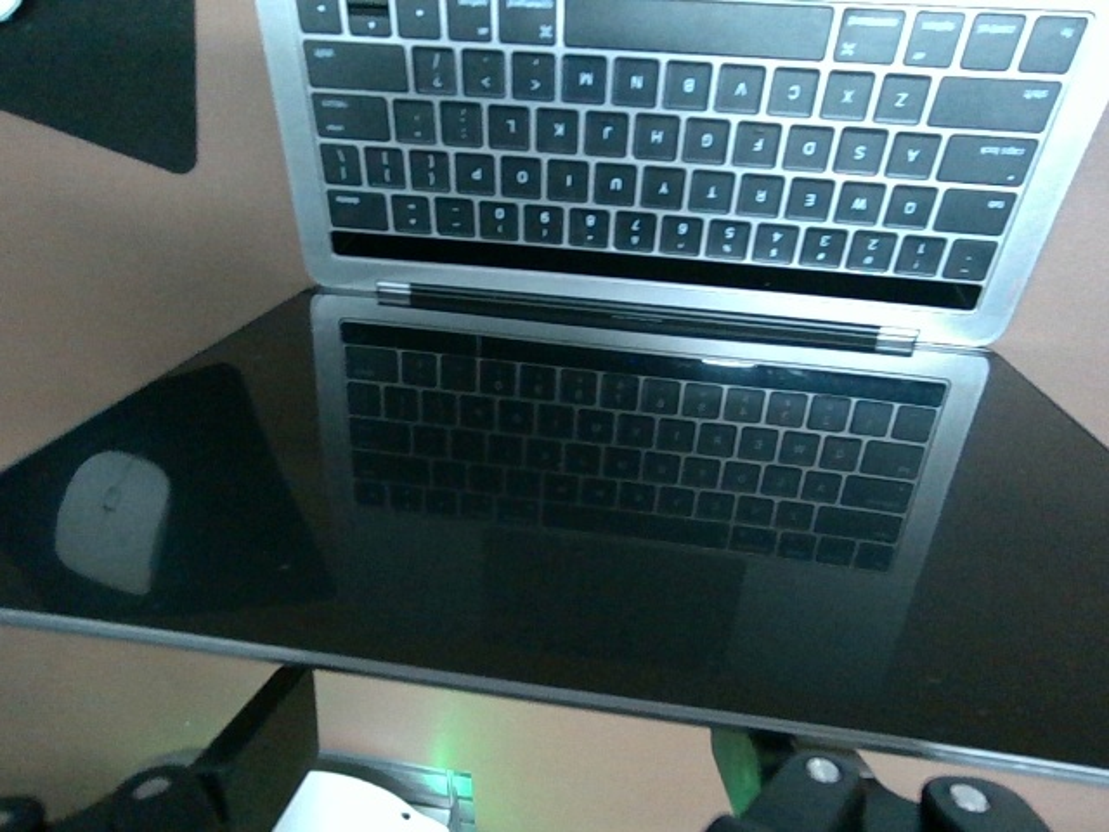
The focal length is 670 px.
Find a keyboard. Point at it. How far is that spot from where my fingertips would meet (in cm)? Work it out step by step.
Where the fingertips would meet: pixel (517, 677), depth: about 16.4 cm
Keyboard: pixel (642, 149), depth: about 25.6 cm
Forward = object depth - fingertip depth = 25.6 - 16.4 = 9.2 cm
Right of the fingertips: about 4.2 cm
Down from the fingertips: about -16.7 cm
Distance = sqrt(forward^2 + right^2 + down^2) = sqrt(9.2^2 + 4.2^2 + (-16.7)^2) = 19.5 cm
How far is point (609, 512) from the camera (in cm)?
17.3
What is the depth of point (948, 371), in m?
0.259
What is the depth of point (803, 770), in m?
0.104
